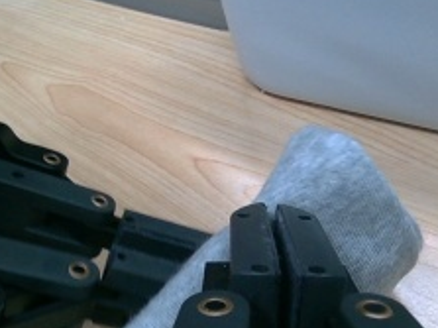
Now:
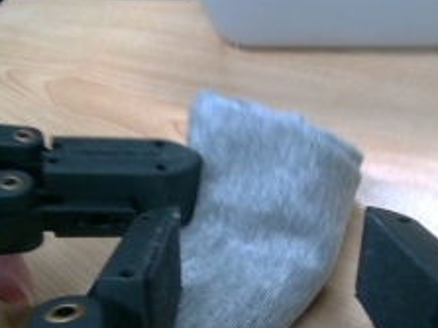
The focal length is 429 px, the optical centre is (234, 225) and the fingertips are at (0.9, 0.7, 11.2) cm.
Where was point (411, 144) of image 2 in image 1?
[436, 228]
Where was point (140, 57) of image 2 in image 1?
[156, 80]
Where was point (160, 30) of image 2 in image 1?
[178, 55]
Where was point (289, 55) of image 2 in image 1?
[317, 113]
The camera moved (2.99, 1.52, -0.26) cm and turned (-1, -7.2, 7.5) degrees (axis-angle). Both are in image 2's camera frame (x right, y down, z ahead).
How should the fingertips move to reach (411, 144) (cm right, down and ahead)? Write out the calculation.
In image 1: (436, 228)
Lens distortion: small
Without the rotation = (436, 228) rotated by (1, 7.2, -7.5) degrees = (504, 188)
Disparity in x = 504 − 411 = 93 px
Pixels from centre = 504 − 234 = 270 px
Depth = (focal length × move right − pixels from centre × move ahead) ÷ disparity = (429 × 2.99 − 270 × (-0.26)) ÷ 93 = (1282.71 − (-70.2)) ÷ 93 = 1352.91 ÷ 93 = 14.5 cm
Right of the camera = (x − centre x) × depth ÷ focal length = (411 − 234) × 14.5 ÷ 429 = 6.0 cm
Down from the camera = (y − centre y) × depth ÷ focal length = (144 − 225) × 14.5 ÷ 429 = -2.7 cm
From the fingertips = (right, down, depth) − fingertips = (6.0, -2.7, 14.5) − (0.9, 0.7, 11.2) = (5.1, -3.4, 3.3) cm
Is that point where the fingertips would close? no
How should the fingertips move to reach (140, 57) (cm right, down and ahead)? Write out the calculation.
In image 1: (156, 80)
Lens distortion: small
Without the rotation = (156, 80) rotated by (1, 7.2, -7.5) degrees = (192, 82)
Disparity in x = 192 − 140 = 52 px
Pixels from centre = 192 − 234 = -42 px
Depth = (focal length × move right − pixels from centre × move ahead) ÷ disparity = (429 × 2.99 − (-42) × (-0.26)) ÷ 52 = (1282.71 − 10.92) ÷ 52 = 1271.79 ÷ 52 = 24.5 cm
Right of the camera = (x − centre x) × depth ÷ focal length = (140 − 234) × 24.5 ÷ 429 = -5.4 cm
Down from the camera = (y − centre y) × depth ÷ focal length = (57 − 225) × 24.5 ÷ 429 = -9.6 cm
From the fingertips = (right, down, depth) − fingertips = (-5.4, -9.6, 24.5) − (0.9, 0.7, 11.2) = (-6.3, -10.3, 13.3) cm
Is that point where the fingertips would close? no
